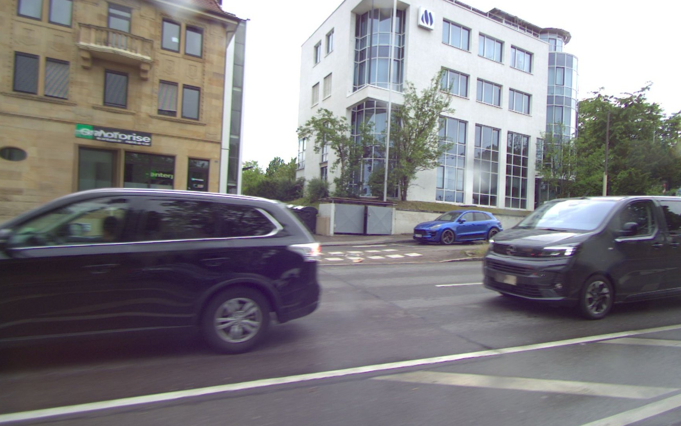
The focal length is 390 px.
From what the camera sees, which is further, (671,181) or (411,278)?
(671,181)

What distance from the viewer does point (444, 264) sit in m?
10.4

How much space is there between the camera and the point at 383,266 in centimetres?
985

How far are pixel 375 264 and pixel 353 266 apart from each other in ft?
2.59

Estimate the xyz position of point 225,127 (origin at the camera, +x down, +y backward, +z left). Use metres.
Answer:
(-5.61, -26.70, 7.87)

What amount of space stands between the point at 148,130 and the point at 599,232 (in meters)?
19.8

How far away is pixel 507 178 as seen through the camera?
31.1 meters

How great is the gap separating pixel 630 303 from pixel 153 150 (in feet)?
67.3

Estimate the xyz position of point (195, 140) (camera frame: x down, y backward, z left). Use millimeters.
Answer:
(-3692, -20812, 7677)

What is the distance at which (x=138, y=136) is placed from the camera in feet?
61.8

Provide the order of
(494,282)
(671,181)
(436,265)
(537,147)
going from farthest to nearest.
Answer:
(671,181)
(537,147)
(436,265)
(494,282)

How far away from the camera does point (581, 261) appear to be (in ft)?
18.0

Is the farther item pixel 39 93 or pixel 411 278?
pixel 39 93

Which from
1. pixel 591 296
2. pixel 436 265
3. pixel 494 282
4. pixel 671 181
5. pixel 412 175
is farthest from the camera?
pixel 671 181

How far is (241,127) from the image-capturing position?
89.1ft

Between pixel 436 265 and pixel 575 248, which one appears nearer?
pixel 575 248

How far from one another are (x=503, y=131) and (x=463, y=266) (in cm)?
2409

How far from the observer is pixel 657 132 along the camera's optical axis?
3608 cm

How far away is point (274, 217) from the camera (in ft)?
14.2

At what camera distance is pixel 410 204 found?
22.2 m

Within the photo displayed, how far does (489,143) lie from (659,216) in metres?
25.4

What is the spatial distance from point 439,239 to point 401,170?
695cm

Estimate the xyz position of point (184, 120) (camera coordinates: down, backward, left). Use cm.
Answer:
(-466, -2057, 817)
